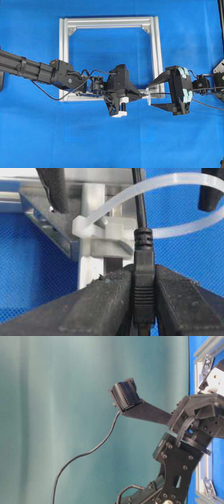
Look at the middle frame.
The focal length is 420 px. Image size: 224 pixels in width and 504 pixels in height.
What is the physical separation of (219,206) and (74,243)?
9.1cm

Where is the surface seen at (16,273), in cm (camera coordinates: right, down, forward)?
(-4.6, 1.0, 20.3)

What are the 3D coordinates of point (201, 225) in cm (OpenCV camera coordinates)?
(3.7, -1.1, 17.3)

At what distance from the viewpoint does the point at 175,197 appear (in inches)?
9.17

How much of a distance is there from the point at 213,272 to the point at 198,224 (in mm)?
48

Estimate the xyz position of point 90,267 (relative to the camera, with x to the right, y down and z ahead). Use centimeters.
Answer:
(-0.9, 0.7, 18.2)

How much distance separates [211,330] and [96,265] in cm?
11.1

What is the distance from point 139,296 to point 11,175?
9.4cm

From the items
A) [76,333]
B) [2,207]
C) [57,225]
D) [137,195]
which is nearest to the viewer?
[76,333]

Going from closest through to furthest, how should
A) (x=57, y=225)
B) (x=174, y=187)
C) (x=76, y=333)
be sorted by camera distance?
1. (x=76, y=333)
2. (x=57, y=225)
3. (x=174, y=187)

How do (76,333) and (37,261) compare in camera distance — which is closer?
(76,333)

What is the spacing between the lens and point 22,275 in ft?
0.667

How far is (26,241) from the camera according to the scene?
212 mm

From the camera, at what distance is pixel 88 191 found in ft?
0.645

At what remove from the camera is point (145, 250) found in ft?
0.507

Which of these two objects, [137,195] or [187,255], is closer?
[137,195]

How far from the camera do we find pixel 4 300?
196mm

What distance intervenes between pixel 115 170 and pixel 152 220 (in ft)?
0.122

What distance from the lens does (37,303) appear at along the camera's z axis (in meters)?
0.197

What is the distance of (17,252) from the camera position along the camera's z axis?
0.685 ft

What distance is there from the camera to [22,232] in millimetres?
214
